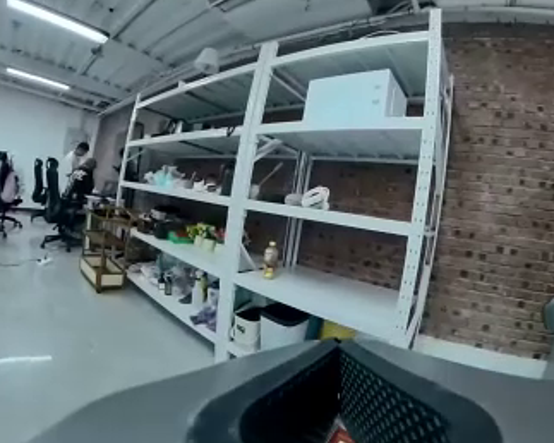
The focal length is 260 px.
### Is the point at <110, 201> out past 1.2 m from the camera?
yep

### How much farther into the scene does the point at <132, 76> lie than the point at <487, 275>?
2.97 m

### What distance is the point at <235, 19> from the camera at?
1.96 m

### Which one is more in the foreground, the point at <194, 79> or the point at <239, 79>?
the point at <239, 79>

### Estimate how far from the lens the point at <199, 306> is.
1.89 m

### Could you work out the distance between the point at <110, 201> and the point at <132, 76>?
2.81 m

